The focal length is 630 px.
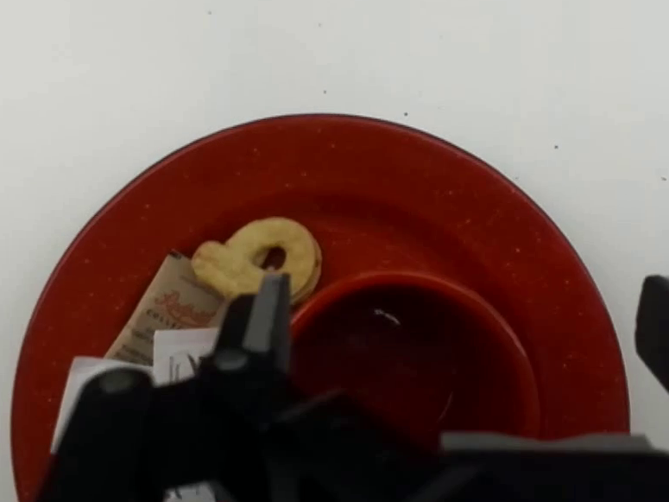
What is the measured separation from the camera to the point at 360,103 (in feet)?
0.976

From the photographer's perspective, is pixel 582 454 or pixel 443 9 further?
pixel 443 9

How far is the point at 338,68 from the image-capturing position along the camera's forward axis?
298 millimetres

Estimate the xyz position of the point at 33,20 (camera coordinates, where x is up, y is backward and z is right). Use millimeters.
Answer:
(109, -297, -142)

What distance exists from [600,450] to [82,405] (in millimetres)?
82

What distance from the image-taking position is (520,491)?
0.083 meters

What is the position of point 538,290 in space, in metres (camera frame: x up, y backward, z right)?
(-0.018, -0.284, 0.092)

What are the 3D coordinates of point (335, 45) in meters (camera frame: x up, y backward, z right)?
(0.098, -0.298, 0.001)

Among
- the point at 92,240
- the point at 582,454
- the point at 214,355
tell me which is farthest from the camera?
the point at 92,240

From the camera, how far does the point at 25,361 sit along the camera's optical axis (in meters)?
0.280

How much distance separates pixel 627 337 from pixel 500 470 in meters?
0.237

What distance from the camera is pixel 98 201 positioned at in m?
0.297

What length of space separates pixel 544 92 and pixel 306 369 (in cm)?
17.2

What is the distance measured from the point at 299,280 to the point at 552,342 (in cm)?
11.8

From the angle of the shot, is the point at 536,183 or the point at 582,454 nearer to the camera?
the point at 582,454

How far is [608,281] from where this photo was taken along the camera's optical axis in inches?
11.70

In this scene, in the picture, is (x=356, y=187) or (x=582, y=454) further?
(x=356, y=187)

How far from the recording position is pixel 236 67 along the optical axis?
0.298 meters

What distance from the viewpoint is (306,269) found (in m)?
0.287

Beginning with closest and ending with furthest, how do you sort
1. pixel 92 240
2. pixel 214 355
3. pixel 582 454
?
1. pixel 582 454
2. pixel 214 355
3. pixel 92 240

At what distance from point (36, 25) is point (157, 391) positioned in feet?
0.828

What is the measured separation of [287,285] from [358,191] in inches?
5.69

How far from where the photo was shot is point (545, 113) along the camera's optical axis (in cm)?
29.7
